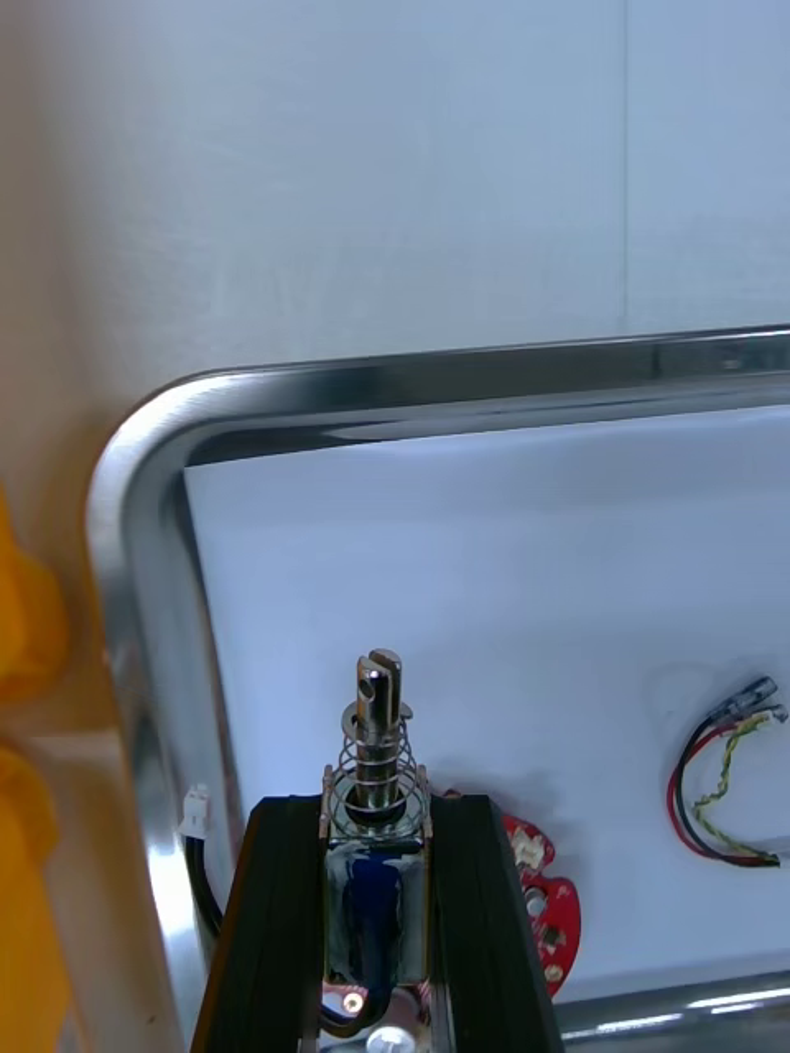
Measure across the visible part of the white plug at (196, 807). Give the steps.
Physical span ~ 1.4 cm
Endpoints: (192, 837), (200, 785)
Span in pixels = sqrt((200 - 192)**2 + (837 - 785)**2) = 53 px
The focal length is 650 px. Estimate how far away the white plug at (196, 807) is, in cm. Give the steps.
Depth = focal length * physical span / span in pixels = 650 * 1.4 / 53 = 17.2 cm
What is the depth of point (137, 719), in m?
0.17
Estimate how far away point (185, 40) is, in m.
0.16
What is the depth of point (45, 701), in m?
0.20
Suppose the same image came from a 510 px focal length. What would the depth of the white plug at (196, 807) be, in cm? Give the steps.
Depth = focal length * physical span / span in pixels = 510 * 1.4 / 53 = 13.5 cm
